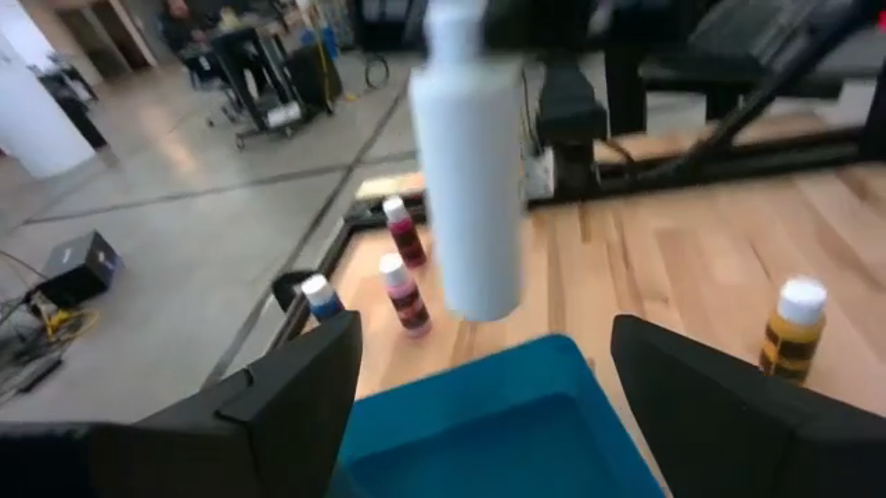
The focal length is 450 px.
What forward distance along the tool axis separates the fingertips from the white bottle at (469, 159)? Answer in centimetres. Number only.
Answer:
10.9
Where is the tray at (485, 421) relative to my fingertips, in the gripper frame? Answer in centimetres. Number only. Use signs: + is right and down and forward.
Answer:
2.4, 23.2, 24.0
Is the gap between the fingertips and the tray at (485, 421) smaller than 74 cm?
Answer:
yes
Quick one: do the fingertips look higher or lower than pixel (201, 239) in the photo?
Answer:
lower
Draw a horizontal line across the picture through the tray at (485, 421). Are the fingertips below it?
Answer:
no
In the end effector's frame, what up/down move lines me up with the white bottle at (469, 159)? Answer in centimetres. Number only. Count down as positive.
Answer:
-2.6
